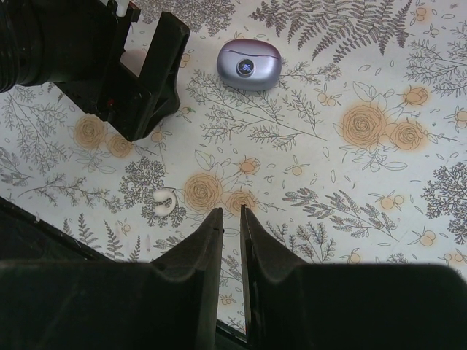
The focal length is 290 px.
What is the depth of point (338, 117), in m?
0.281
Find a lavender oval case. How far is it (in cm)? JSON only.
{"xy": [249, 63], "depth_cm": 26.9}
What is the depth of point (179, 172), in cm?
30.1
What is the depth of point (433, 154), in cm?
26.6
